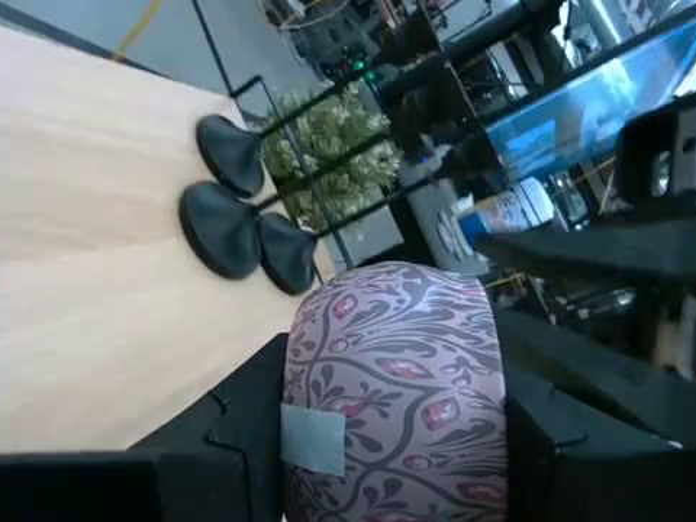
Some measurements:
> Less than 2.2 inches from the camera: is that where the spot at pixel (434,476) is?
nope
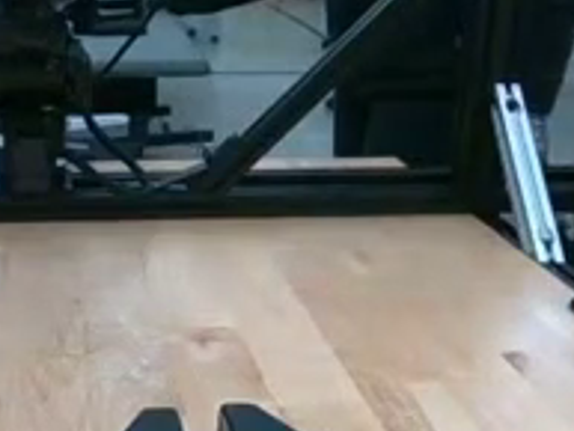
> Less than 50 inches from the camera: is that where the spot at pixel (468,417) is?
yep
